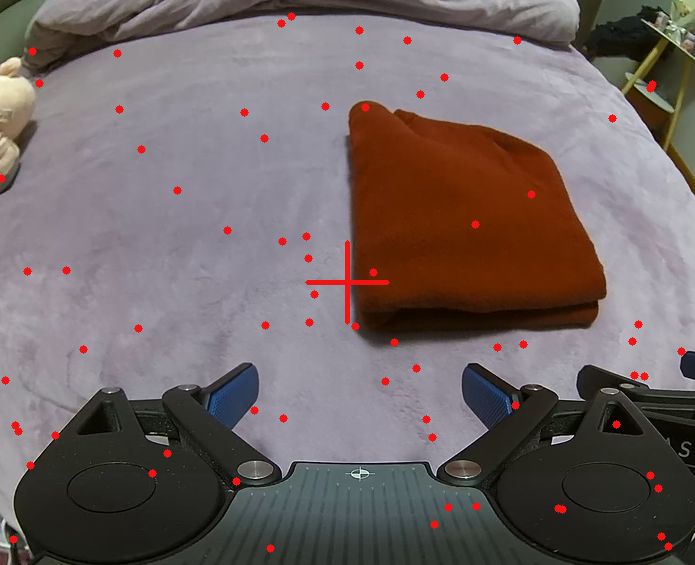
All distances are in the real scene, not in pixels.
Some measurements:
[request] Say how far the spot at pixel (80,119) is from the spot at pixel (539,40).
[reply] 1.074 m
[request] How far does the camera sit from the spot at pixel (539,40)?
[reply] 0.675 m
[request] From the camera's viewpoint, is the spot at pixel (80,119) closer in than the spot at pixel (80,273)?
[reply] no
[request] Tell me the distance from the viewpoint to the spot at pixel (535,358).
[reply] 0.247 m
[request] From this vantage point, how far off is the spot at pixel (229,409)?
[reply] 0.108 m
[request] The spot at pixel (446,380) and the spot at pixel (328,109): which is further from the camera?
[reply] the spot at pixel (328,109)
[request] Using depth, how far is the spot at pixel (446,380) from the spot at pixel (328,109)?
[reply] 0.356 m
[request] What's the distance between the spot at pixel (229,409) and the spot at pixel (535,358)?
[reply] 0.236 m
